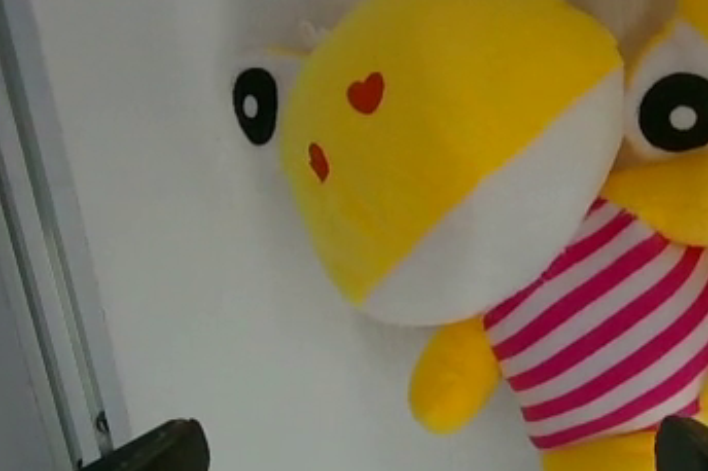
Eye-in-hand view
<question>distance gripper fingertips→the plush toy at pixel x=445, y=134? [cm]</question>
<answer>9.1</answer>
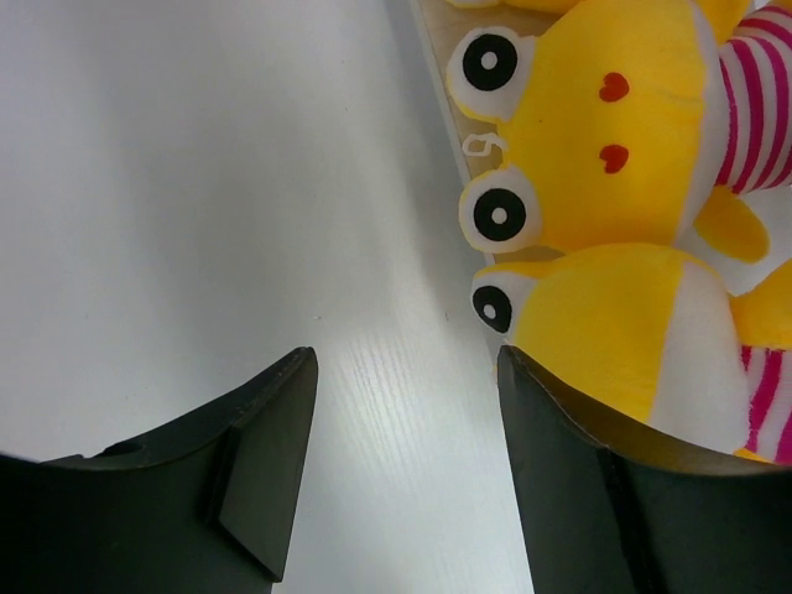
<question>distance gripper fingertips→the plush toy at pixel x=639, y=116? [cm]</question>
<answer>13.5</answer>
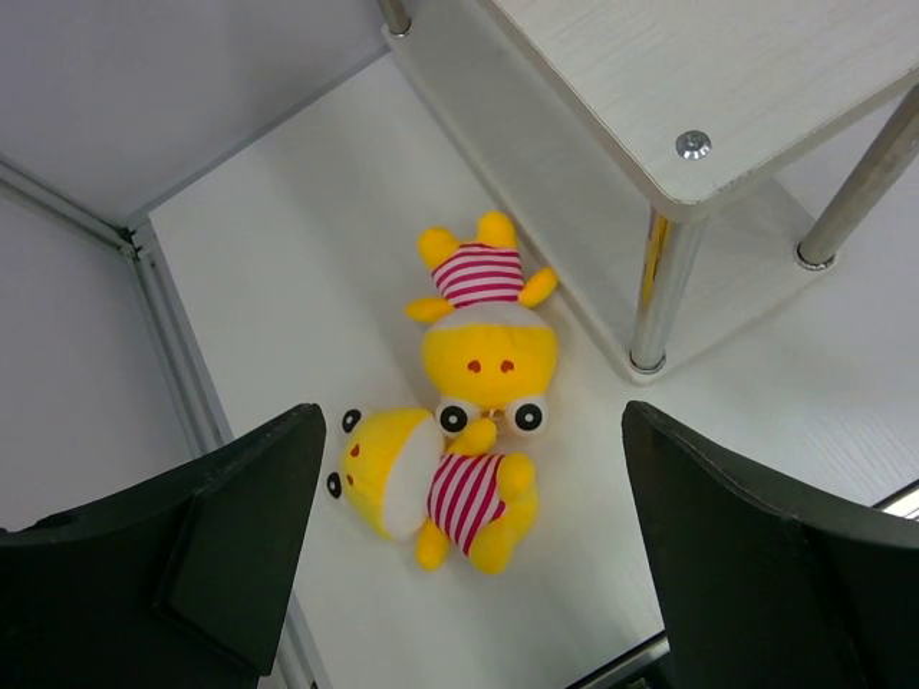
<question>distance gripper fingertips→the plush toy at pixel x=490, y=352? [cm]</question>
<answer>32.3</answer>
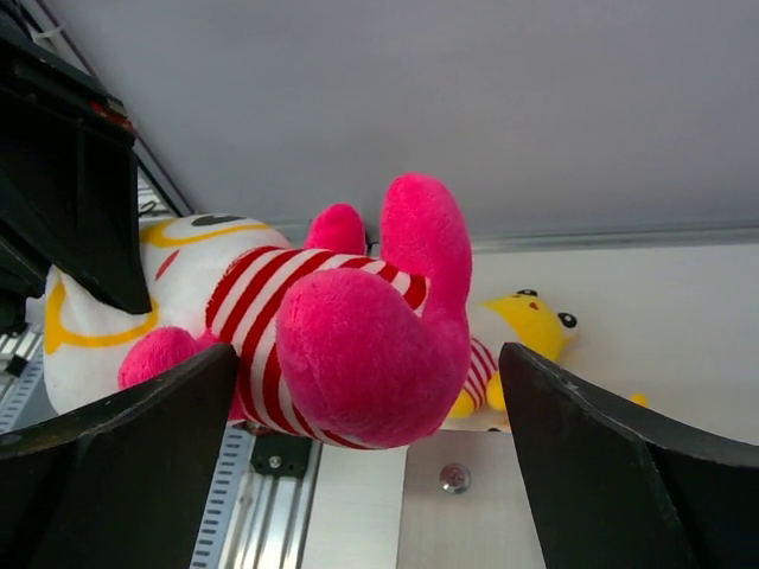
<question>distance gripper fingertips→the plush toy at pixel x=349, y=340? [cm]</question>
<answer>3.7</answer>
